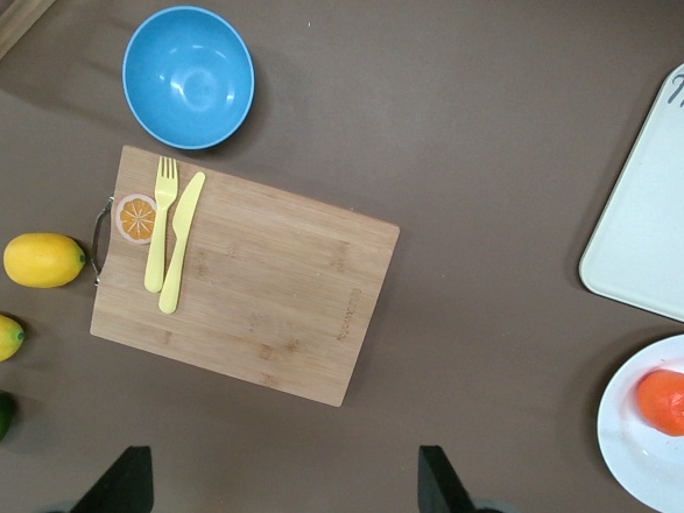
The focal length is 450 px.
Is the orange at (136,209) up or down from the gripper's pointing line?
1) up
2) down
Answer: 1)
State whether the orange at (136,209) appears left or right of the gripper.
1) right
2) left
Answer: 2)
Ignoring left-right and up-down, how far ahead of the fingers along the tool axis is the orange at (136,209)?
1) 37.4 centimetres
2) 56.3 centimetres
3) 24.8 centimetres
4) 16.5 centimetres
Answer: 1)
